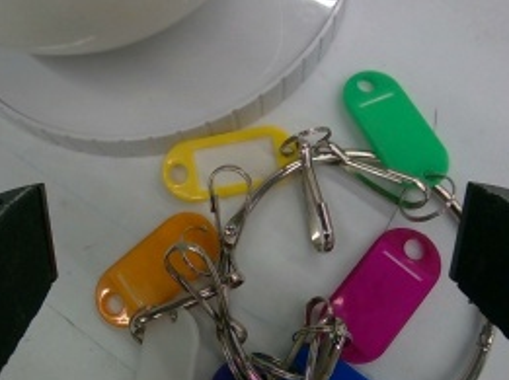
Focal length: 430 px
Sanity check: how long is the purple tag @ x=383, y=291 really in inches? 1.5 inches
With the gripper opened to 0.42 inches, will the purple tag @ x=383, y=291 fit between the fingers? Nope
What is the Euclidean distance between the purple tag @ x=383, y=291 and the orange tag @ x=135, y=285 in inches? 3.2 inches
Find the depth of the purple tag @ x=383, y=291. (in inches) 5.2 inches
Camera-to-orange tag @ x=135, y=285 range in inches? 5.6 inches
